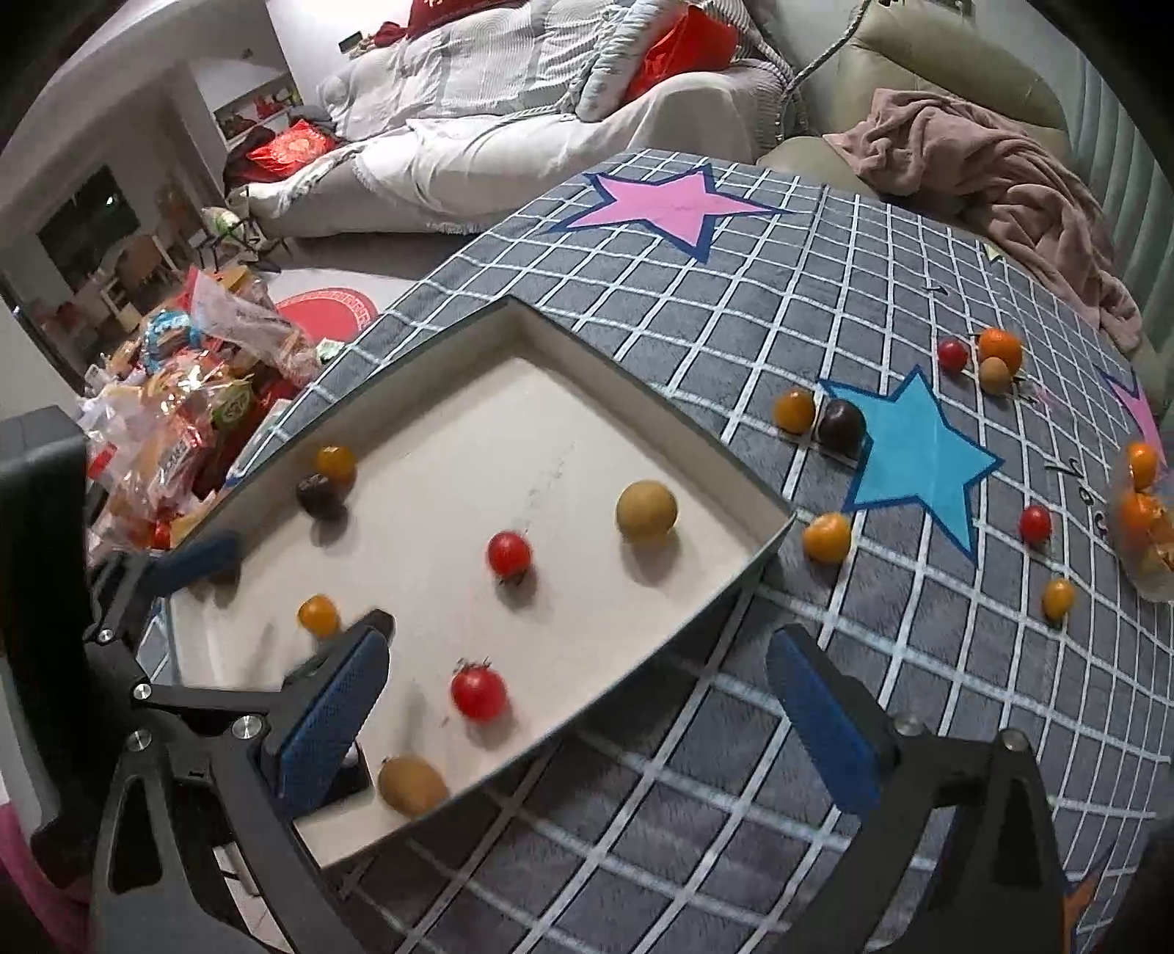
Q: What's the grasp width for the tan round fruit at x=646, y=508? Use cm. Just the number.
A: 2.5
